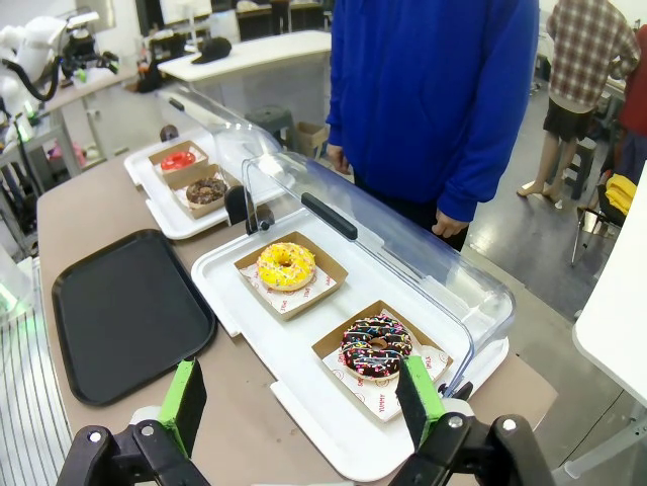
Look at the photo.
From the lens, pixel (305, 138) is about 259.1 cm away.
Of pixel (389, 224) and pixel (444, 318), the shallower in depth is pixel (389, 224).
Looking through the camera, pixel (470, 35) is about 49.3 cm away.
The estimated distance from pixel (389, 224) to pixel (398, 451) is 27.0 cm.
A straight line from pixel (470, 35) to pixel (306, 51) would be 149.0 cm long.
